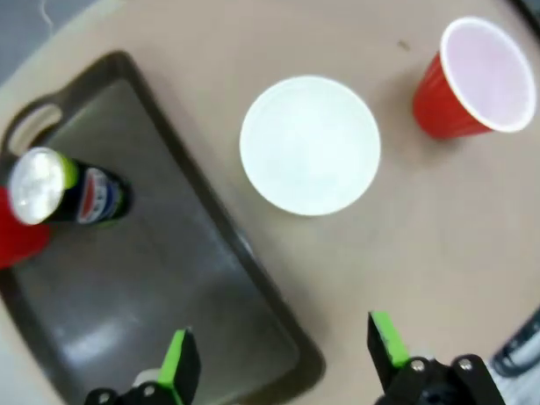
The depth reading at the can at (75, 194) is 0.19 m.
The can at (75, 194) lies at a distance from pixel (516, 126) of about 0.33 m.
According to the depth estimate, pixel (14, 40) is 0.31 m from the camera.
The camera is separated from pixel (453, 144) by 0.29 m.
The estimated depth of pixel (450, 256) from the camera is 0.29 m.
